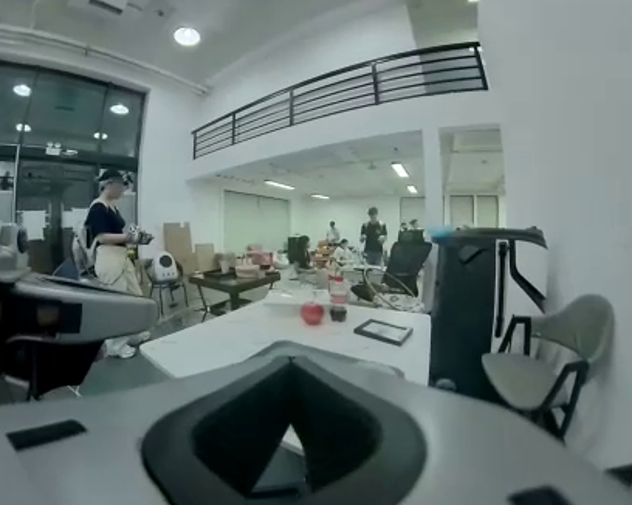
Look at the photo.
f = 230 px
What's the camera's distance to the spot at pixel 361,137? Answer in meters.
roughly 3.2 m

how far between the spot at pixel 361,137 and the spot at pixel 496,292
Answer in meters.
roughly 2.8 m

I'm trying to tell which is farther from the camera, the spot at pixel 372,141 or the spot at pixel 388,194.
the spot at pixel 388,194

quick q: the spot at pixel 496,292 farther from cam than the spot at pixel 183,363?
yes

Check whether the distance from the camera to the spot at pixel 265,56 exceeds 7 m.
no

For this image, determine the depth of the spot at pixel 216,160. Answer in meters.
roughly 5.2 m

